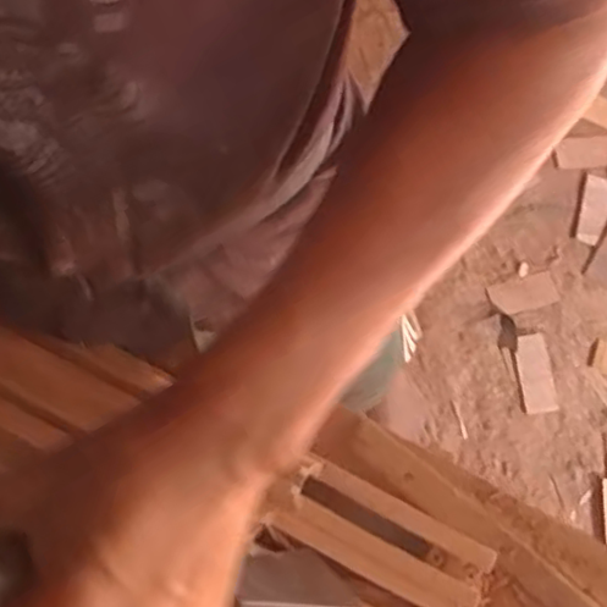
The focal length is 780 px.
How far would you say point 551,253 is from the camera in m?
1.360

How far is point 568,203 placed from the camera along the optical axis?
1375 millimetres

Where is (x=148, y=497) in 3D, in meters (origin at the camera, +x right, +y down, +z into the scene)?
(-0.055, 0.068, 0.280)

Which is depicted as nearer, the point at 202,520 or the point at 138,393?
the point at 202,520

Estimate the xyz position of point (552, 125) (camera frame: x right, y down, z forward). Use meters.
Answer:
(0.094, -0.068, 0.292)

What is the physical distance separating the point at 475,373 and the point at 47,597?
1101mm

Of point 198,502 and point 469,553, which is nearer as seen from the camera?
point 198,502

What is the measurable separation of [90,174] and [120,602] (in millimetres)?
144

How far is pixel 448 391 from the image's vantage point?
4.233 ft

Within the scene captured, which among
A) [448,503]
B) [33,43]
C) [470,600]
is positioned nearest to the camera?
[33,43]

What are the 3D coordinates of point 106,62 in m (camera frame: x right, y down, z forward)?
(-0.055, -0.067, 0.214)

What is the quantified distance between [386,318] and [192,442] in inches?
3.51

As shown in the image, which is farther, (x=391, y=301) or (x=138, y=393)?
(x=138, y=393)

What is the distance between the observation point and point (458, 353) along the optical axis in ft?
4.276

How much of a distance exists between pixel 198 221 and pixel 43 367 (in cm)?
18.6

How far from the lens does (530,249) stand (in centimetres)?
135.7

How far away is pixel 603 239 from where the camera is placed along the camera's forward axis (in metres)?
1.376

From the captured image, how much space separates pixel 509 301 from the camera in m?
1.334

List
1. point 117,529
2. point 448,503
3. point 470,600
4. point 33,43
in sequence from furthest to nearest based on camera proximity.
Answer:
point 448,503 → point 470,600 → point 117,529 → point 33,43

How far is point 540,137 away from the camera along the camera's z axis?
29.3 centimetres

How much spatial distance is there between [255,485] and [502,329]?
106.0 cm

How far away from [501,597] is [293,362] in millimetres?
312

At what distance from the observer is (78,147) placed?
25.4cm
